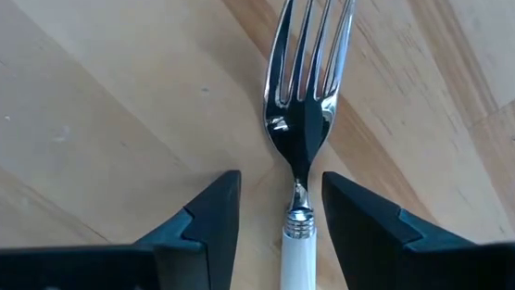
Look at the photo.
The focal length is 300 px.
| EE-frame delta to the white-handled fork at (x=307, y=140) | 1 cm right, then 2 cm up, then 1 cm back |
